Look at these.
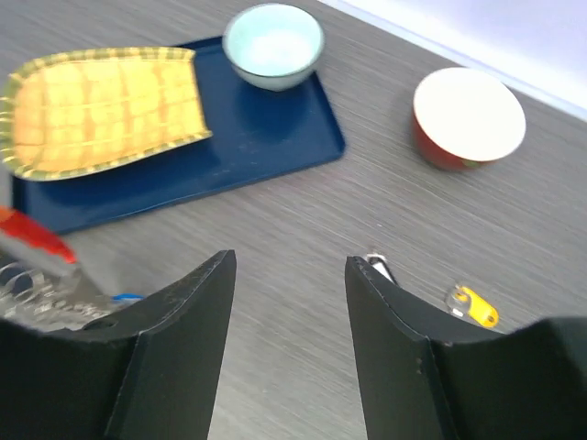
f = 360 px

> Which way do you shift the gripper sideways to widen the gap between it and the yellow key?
left
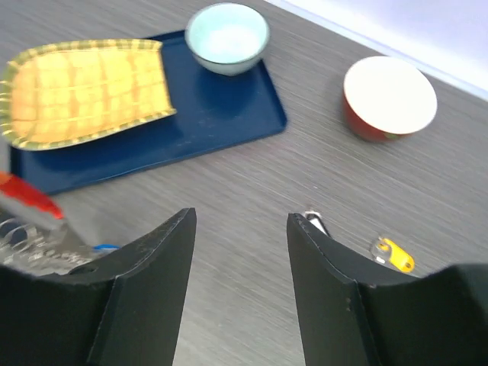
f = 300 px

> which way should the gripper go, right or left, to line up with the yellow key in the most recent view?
right
